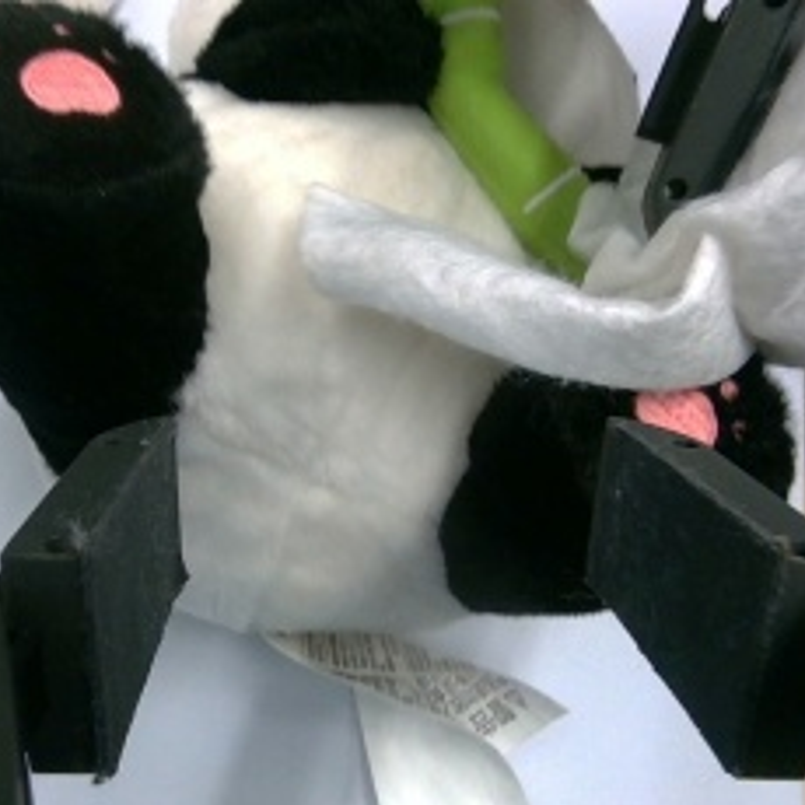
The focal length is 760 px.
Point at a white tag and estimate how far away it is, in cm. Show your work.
Position in the image: (421, 684)
Opposite edges: (375, 790), (423, 651)
Apparent size = √((423 - 375)² + (790 - 651)²) = 147 px
Actual size ≈ 3.7 cm
Distance from the camera = focal length · actual size / apparent size = 760 · 3.7 / 147 = 19.1 cm
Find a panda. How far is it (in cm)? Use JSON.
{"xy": [316, 390], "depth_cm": 13.5}
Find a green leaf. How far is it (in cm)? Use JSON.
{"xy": [491, 120], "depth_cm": 14.8}
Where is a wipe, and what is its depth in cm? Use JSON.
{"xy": [491, 288], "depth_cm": 11.1}
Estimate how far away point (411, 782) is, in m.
0.19
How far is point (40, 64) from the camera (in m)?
0.12
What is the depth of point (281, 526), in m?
0.15
